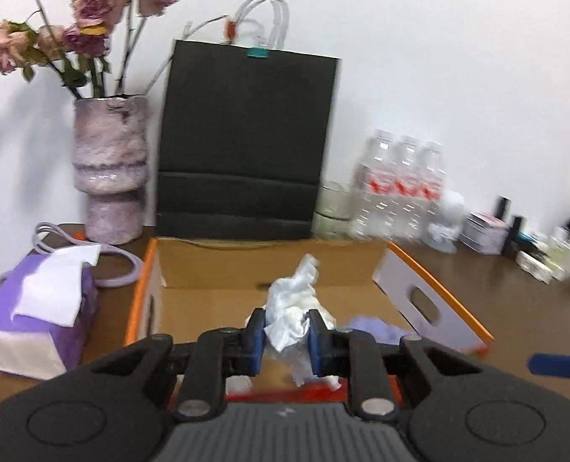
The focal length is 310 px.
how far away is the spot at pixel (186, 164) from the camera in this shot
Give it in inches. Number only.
17.5
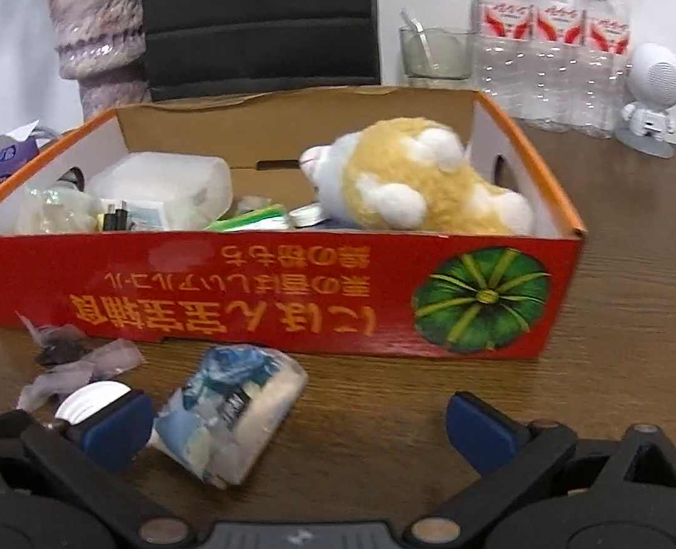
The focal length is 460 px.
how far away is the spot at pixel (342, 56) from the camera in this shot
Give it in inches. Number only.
16.9
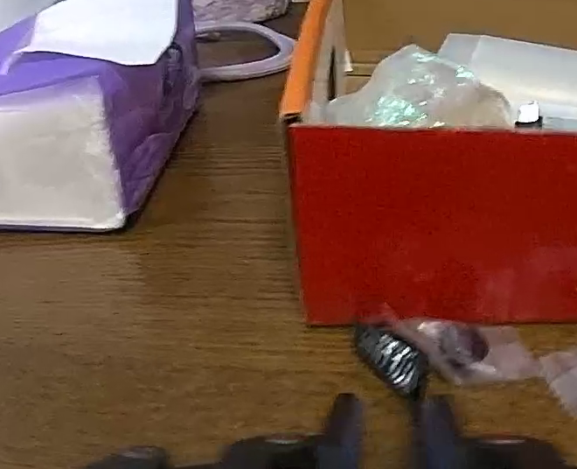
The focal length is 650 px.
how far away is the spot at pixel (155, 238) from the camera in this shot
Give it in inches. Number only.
10.3
